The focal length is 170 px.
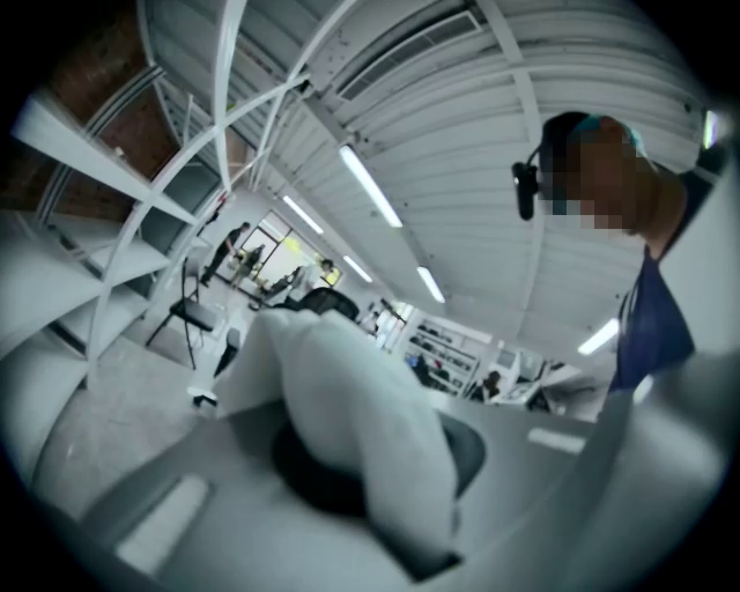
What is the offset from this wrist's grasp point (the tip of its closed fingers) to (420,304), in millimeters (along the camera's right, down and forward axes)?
(1282, 166, 4442)

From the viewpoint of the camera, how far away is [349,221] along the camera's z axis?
3.60m

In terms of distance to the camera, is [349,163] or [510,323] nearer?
[349,163]

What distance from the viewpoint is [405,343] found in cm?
439.7

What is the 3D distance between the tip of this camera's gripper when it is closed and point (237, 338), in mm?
1029

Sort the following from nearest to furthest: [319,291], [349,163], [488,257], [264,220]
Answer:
[319,291] → [349,163] → [488,257] → [264,220]

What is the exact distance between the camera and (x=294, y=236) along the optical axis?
15.507ft

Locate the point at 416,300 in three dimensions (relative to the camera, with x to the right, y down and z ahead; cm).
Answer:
(124.6, 9.9, 475.0)

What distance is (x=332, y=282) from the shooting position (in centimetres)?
432.0

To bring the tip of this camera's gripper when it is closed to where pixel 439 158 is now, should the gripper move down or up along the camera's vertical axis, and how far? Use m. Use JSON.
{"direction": "up", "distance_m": 1.482}

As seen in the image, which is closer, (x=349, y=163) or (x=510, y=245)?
(x=349, y=163)

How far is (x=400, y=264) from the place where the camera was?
4.04 metres

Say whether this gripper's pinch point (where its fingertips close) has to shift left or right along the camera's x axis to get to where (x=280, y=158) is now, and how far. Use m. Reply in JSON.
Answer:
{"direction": "left", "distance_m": 1.806}

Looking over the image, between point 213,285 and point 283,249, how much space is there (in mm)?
2138

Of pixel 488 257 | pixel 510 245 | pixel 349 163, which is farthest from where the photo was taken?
pixel 488 257

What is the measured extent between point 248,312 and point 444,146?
4.10 meters

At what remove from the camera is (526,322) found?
275.2 cm

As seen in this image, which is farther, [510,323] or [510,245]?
[510,323]

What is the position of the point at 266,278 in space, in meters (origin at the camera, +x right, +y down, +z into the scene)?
(-2.996, -0.525, 4.496)

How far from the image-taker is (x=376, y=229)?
331.6cm

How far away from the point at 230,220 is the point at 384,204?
4.34 m

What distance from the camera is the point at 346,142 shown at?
1477 millimetres

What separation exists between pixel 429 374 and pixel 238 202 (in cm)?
657.0

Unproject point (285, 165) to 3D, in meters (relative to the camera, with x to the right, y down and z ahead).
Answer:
(-1.742, -2.623, 2.793)

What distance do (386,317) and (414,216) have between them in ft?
9.13

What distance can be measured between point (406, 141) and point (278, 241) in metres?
4.35

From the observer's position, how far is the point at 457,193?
1.72 meters
